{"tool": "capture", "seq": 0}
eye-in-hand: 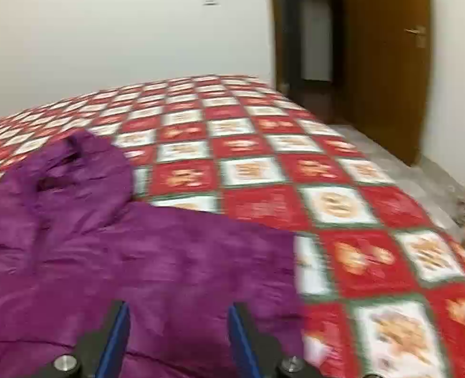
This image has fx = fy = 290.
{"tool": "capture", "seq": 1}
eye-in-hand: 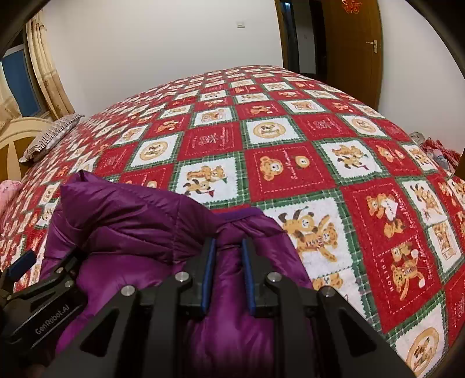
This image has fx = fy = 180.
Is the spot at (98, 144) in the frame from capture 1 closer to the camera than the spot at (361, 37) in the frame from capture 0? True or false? true
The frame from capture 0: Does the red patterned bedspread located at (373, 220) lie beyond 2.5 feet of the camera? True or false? false
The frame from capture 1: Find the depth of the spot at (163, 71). 4.8 feet
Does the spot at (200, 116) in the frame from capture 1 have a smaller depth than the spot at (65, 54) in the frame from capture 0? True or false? true
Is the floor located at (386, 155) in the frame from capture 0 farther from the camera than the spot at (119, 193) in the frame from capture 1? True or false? true
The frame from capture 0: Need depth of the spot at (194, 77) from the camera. 3.6 feet
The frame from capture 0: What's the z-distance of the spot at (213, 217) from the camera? 0.9 feet
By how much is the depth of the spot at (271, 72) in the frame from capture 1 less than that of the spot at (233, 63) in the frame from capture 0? 4.6 feet
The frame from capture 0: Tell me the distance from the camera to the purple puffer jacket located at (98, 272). 0.7 feet
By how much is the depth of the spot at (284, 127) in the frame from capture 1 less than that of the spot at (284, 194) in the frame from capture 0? 0.3 feet
